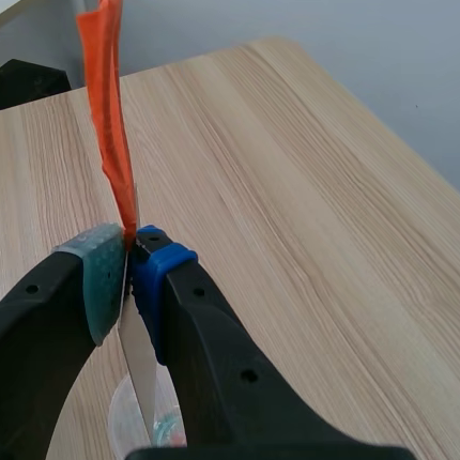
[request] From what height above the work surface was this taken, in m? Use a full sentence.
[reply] The camera is 0.389 meters above the work surface.
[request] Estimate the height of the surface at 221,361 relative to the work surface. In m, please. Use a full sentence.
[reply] Relative to the work surface, the height of the surface at 221,361 is 0.320 meters.
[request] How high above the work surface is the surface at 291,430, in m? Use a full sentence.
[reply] The surface at 291,430 is 0.326 meters above the work surface.
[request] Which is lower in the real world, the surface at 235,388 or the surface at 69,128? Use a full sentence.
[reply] Of the surface at 235,388 and the surface at 69,128, the surface at 69,128 is lower.
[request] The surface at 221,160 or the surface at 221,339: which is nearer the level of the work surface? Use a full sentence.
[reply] Of the surface at 221,160 and the surface at 221,339, the surface at 221,160 is lower.
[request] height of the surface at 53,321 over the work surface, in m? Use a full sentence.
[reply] Measured up from the work surface, the surface at 53,321 is at 0.312 meters.
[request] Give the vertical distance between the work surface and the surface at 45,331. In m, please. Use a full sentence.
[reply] The surface at 45,331 is 0.313 meters above the work surface.
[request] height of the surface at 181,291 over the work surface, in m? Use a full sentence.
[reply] Relative to the work surface, the height of the surface at 181,291 is 0.309 meters.
